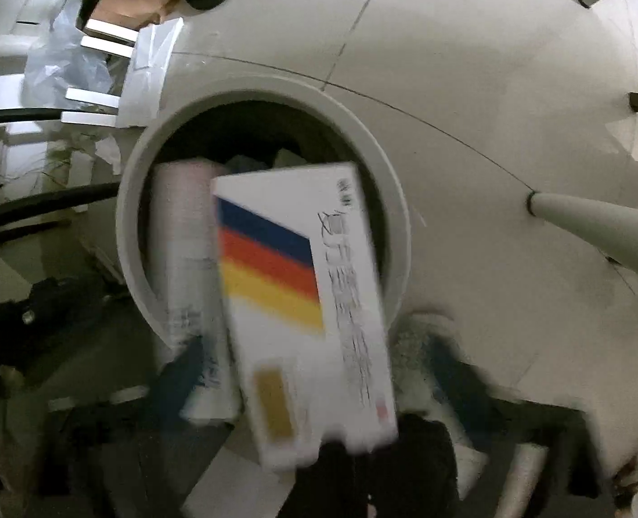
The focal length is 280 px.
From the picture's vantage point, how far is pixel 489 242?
14.47 inches

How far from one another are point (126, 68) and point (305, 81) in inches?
16.51

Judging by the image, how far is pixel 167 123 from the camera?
155mm

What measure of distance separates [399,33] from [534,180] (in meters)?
0.304

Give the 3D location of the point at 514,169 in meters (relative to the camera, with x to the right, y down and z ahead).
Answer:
(0.294, -0.135, 0.328)

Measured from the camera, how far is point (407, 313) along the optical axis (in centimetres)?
42.9

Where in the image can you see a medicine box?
(305, 314)

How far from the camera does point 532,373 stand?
1.302 feet

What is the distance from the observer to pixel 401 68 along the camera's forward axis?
32.5 cm

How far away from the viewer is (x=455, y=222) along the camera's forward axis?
374 mm

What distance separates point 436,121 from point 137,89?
558mm

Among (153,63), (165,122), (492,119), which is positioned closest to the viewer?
(165,122)

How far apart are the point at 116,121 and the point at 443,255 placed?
0.687 m

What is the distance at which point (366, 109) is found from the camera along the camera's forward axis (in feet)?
1.181

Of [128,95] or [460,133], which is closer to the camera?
[460,133]

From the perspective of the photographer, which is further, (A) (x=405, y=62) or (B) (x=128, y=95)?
(B) (x=128, y=95)

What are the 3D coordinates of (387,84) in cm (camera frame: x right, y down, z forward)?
(10.1, -25.4, 33.9)

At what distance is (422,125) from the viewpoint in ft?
1.141
